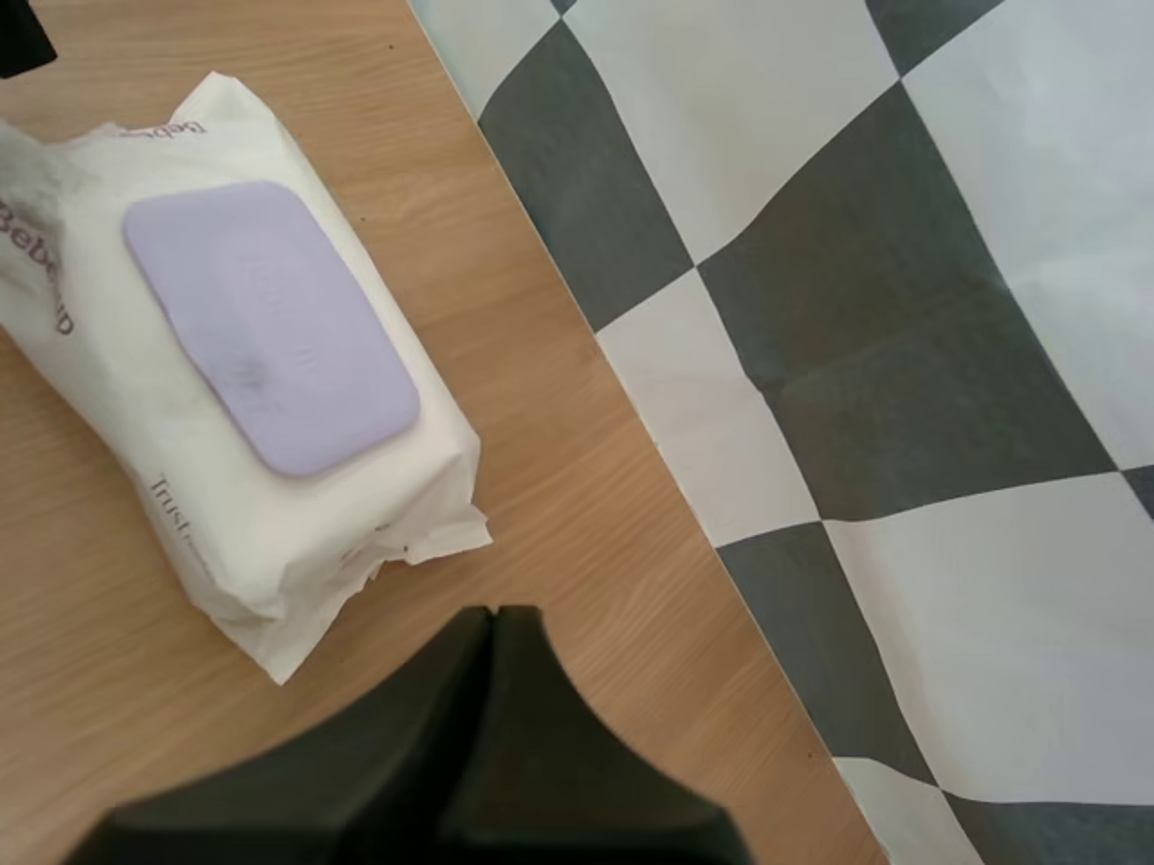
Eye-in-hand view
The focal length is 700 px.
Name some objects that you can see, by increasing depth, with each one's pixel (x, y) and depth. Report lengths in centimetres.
- white wet wipes pack: [190, 285]; 23.2 cm
- black white checkered sheet: [871, 282]; 28.9 cm

